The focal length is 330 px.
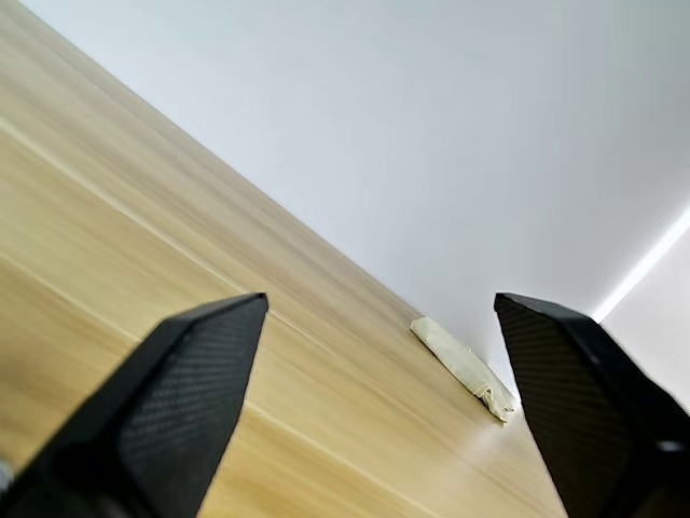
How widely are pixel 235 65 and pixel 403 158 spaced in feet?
1.016

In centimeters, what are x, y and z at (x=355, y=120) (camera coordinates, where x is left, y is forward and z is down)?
(-0.3, 56.1, -27.3)

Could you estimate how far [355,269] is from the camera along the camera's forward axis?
2.138 ft

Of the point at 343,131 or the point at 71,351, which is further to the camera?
the point at 343,131

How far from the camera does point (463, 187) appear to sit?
629 mm

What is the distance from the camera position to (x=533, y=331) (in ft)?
0.253

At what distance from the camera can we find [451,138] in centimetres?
59.3

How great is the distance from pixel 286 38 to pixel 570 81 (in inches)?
19.59

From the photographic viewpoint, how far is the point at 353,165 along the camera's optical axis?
0.589 meters

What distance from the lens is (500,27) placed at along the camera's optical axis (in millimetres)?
538

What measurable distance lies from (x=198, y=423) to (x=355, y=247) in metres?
0.596

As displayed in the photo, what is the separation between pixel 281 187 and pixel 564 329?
581mm

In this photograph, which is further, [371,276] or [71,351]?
[371,276]

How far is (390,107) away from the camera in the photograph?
1.840 ft

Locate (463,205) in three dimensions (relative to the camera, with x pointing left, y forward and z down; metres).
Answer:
(-0.215, 0.642, -0.145)

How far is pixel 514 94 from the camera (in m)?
0.579

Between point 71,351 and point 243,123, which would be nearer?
point 71,351

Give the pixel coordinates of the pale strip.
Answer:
(464, 367)
